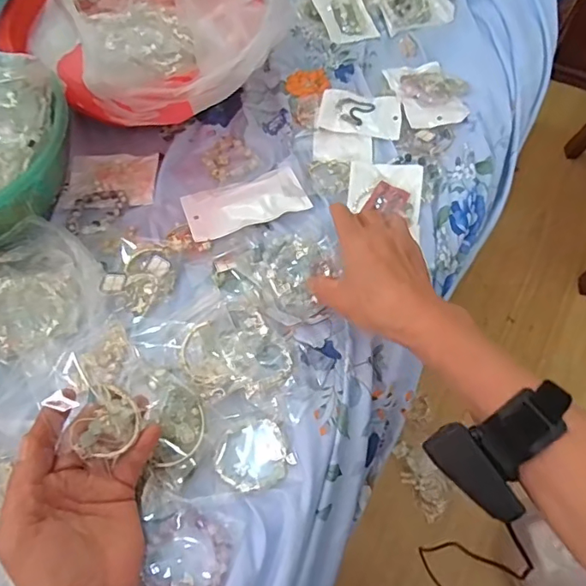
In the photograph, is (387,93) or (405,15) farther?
(405,15)

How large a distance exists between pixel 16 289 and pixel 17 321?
3.0cm

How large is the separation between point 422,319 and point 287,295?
0.144 meters

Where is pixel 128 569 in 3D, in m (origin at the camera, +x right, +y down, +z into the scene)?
(-0.108, 0.181, 0.333)

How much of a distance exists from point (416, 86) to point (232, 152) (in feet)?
0.791

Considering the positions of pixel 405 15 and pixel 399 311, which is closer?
pixel 399 311

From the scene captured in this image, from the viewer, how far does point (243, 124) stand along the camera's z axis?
0.614 metres

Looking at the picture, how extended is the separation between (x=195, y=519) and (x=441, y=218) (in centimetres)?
36.7

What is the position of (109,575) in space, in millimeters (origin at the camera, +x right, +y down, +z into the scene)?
(-115, 177, 317)

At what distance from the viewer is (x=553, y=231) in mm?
1387

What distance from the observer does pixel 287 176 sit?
0.559 m

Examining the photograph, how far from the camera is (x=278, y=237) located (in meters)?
0.510

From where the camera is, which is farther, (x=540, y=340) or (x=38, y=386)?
(x=540, y=340)

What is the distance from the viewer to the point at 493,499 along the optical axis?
34.3cm

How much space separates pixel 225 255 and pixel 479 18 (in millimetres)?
500

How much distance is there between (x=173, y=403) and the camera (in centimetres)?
41.8

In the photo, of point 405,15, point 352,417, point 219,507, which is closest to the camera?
point 219,507

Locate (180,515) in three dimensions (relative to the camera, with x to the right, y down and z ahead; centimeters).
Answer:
(-8.3, 16.3, 37.2)

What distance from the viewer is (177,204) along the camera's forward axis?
0.550 metres

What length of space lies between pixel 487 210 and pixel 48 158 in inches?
17.52

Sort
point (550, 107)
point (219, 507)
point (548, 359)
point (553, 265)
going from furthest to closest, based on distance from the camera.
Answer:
point (550, 107), point (553, 265), point (548, 359), point (219, 507)

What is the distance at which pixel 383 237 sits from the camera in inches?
16.06

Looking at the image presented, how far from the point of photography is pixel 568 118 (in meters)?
1.596
